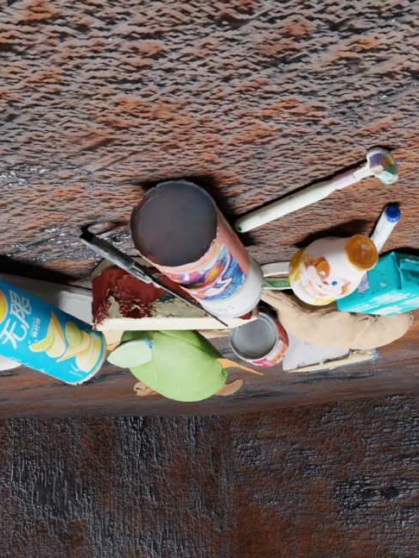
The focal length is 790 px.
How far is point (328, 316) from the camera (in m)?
0.988
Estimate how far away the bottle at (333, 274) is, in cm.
77.9
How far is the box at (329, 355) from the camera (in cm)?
119.8
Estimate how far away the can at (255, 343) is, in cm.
105.8
